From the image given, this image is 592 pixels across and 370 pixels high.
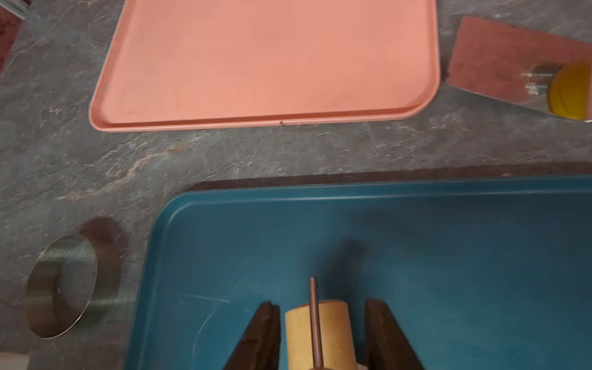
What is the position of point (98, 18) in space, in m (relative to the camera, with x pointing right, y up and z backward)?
(-0.279, 0.222, -0.439)

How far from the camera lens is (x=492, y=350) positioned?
0.199 m

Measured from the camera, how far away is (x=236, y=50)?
1.084 feet

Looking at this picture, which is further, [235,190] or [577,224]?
[235,190]

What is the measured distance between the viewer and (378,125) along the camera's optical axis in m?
0.260

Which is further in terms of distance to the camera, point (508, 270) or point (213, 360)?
point (213, 360)

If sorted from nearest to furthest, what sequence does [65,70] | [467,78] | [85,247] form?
[467,78] < [85,247] < [65,70]

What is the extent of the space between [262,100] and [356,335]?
20.6cm

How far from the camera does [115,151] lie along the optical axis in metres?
0.361

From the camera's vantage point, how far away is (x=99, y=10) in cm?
44.2

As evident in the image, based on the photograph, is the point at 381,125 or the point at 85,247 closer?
the point at 381,125

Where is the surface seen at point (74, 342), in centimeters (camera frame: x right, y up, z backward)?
(-20.0, -13.0, -31.9)

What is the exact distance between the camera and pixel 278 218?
0.269m

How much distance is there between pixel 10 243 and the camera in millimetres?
381

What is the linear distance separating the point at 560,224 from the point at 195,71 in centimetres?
35.1

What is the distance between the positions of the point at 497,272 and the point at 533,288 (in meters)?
0.021

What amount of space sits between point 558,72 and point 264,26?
0.271 meters

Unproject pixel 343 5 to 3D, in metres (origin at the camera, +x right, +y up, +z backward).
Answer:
(0.048, 0.171, -0.295)

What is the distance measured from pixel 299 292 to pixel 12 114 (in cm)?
46.7

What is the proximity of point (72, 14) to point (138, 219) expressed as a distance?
35.0 cm

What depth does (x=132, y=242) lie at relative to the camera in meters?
0.323

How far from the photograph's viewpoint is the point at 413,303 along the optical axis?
0.720 feet

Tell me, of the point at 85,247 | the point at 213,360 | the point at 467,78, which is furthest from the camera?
the point at 85,247
